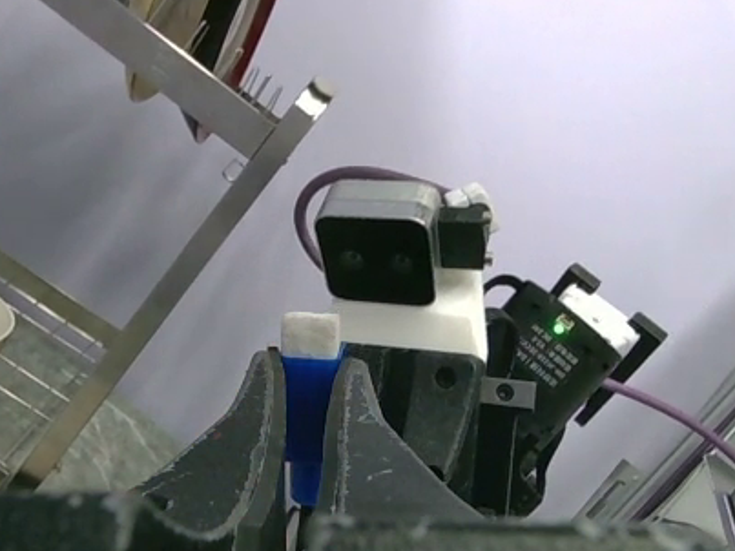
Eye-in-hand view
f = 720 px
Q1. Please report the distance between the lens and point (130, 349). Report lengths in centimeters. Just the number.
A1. 51.6

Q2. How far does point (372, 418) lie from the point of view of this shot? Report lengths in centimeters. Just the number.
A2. 10.6

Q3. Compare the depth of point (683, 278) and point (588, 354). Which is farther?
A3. point (683, 278)

